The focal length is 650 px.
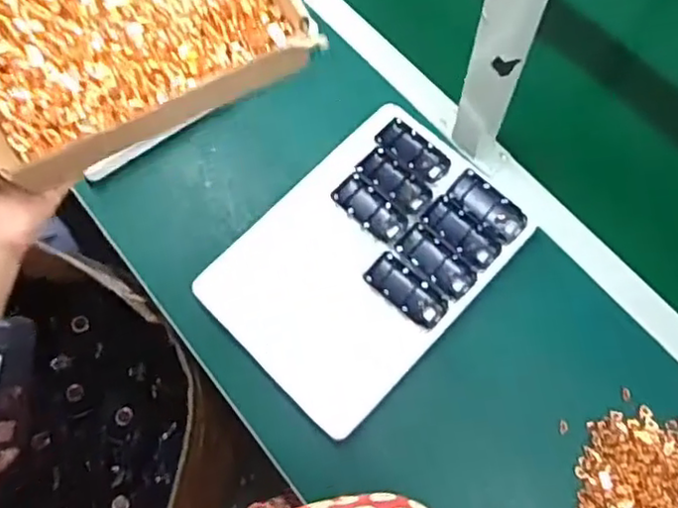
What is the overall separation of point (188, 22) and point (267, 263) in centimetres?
34.6

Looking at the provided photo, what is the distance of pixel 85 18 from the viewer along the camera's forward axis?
17.38 inches

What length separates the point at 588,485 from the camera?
71.0 cm

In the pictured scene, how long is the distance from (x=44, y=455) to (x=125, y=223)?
66.1cm

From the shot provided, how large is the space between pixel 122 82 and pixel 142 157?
0.401m

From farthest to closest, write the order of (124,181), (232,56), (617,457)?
(124,181), (617,457), (232,56)

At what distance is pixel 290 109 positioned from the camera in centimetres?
82.8

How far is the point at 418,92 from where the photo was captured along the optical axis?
32.40 inches

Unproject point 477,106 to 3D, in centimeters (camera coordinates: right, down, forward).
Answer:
(15.7, -17.0, 72.5)

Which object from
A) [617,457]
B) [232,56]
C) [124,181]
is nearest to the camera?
[232,56]

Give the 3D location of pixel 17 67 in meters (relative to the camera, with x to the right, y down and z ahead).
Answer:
(-0.214, -0.125, 0.425)

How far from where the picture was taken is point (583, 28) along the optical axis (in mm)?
883

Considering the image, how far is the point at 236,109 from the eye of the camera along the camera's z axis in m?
0.823

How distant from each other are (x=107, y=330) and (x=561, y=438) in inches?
33.98

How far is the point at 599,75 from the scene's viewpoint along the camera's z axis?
0.904 m

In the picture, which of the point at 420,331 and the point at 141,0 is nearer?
the point at 141,0

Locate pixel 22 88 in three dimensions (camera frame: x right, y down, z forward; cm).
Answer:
(-20.8, -11.0, 42.2)

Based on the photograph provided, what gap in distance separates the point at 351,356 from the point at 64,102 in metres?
0.422

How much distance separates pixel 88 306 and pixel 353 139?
0.724 metres

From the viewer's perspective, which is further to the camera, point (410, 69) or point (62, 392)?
point (62, 392)

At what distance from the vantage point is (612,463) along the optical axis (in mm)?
709

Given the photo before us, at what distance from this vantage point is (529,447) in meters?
0.729

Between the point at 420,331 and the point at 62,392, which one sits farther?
the point at 62,392
